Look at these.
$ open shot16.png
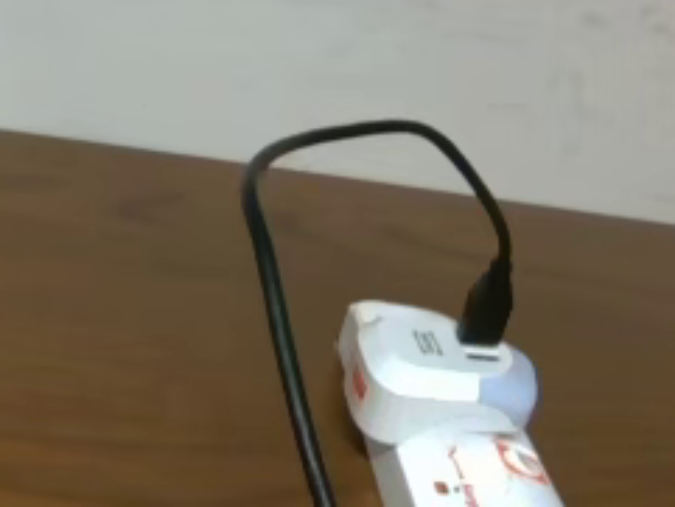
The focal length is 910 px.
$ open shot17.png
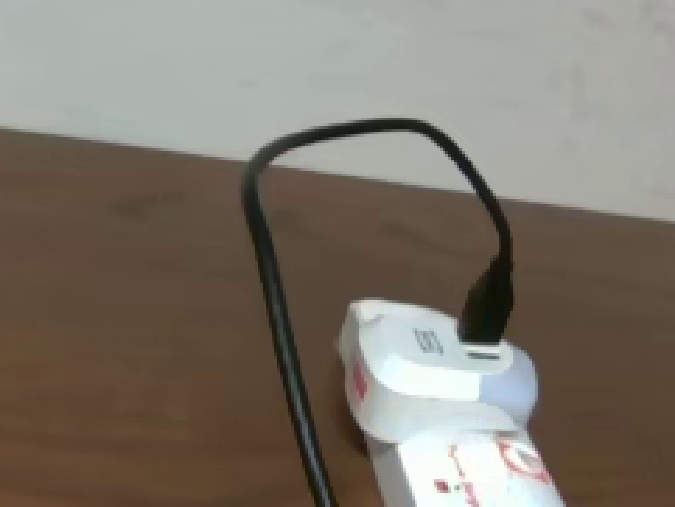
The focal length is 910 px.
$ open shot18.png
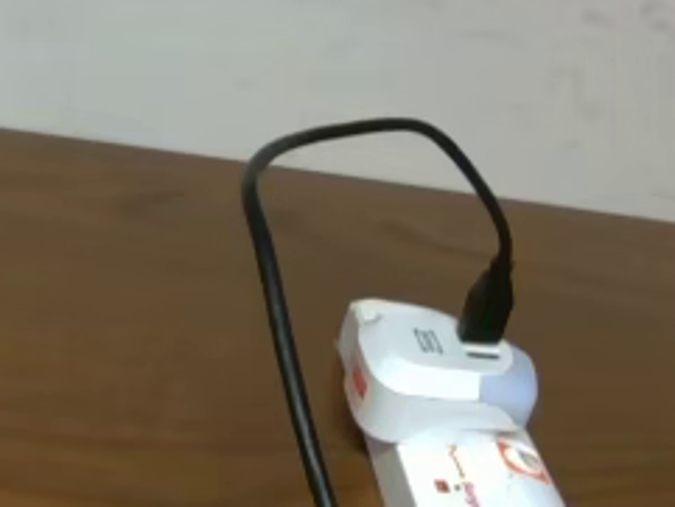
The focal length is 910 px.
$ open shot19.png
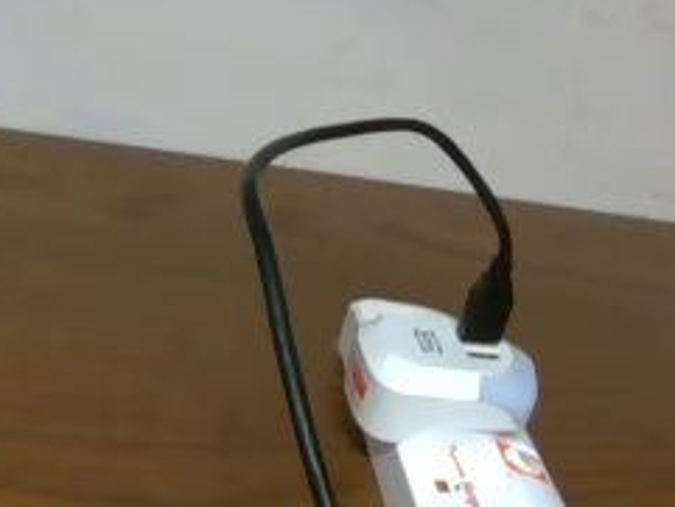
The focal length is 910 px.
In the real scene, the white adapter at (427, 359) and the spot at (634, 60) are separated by 36.9 cm, point to point.
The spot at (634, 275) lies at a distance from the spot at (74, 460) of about 40.1 cm.
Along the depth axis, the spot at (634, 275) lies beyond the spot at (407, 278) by 8.9 cm.
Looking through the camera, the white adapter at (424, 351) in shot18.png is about 35.6 cm away.
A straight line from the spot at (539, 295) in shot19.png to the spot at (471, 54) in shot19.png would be 17.0 cm long.
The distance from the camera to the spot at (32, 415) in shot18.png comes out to 34.7 cm.
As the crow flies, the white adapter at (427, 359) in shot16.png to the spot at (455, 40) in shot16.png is 31.8 cm.
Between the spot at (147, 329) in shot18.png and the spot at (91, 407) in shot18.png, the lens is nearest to the spot at (91, 407) in shot18.png.
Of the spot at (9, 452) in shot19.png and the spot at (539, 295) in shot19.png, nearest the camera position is the spot at (9, 452) in shot19.png.
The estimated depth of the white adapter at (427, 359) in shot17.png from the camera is 35.4 cm.
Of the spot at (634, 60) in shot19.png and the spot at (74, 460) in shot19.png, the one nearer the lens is the spot at (74, 460) in shot19.png.
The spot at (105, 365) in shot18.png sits 38.5 cm from the camera.
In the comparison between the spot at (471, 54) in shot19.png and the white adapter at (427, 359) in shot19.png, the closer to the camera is the white adapter at (427, 359) in shot19.png.
